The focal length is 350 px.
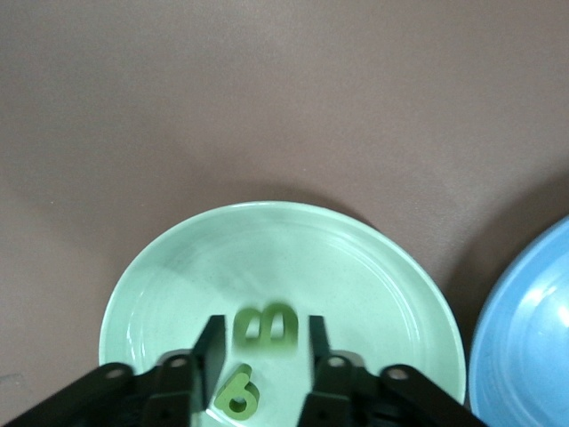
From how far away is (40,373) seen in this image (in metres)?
0.23

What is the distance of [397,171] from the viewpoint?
0.604 ft

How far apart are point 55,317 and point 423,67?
0.869 ft

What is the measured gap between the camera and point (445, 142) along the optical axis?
0.18 m

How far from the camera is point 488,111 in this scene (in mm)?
174

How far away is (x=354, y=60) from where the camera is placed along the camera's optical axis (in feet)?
0.57

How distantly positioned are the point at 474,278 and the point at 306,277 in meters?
0.09

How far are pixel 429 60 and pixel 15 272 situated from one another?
274 mm

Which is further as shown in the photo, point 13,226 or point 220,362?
point 13,226

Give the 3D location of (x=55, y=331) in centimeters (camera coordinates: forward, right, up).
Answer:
(22.4, -15.2, -7.5)

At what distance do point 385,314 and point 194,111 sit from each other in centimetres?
15.5

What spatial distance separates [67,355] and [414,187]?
244 millimetres

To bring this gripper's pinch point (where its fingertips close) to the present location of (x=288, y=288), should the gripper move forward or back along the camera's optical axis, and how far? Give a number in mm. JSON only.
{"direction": "forward", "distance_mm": 34}

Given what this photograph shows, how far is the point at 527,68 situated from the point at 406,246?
0.350 feet

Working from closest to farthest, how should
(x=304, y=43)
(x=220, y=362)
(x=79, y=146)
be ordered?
(x=220, y=362), (x=304, y=43), (x=79, y=146)

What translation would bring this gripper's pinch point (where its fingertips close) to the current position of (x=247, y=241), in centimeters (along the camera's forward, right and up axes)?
(2.8, -1.2, 4.9)

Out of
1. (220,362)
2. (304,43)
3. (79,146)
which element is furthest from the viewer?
(79,146)

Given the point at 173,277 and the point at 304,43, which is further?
the point at 173,277

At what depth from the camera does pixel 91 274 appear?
0.21 metres

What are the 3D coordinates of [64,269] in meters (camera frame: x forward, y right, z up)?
(0.214, -0.140, -0.033)

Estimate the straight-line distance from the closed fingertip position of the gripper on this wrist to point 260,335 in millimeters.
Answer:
30

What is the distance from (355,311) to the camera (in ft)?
0.65

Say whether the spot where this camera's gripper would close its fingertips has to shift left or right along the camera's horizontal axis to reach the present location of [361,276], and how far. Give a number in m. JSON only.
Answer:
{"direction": "right", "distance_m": 0.052}

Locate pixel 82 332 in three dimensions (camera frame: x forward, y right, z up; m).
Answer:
(0.222, -0.133, -0.075)

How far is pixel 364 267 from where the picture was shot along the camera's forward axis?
190mm

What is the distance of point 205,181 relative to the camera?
19.4cm

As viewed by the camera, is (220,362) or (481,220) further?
(481,220)
